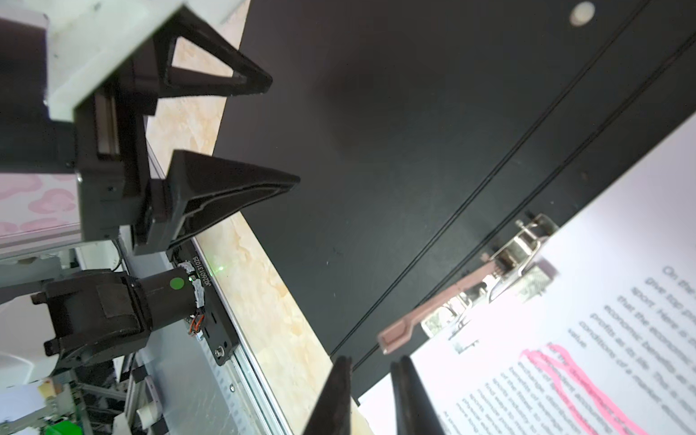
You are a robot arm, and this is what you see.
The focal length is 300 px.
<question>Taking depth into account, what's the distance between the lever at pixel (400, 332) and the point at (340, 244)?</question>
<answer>~104 mm</answer>
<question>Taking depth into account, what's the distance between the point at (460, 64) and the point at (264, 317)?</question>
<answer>~294 mm</answer>
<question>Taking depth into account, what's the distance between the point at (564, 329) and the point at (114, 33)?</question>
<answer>~207 mm</answer>
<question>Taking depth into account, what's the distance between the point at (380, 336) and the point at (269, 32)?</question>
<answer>~229 mm</answer>
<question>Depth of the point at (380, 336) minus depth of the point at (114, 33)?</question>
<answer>39 mm behind.</answer>
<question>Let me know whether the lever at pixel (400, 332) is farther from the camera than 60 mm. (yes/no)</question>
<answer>yes</answer>
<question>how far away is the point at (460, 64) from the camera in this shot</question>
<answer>146 mm, roughly.</answer>
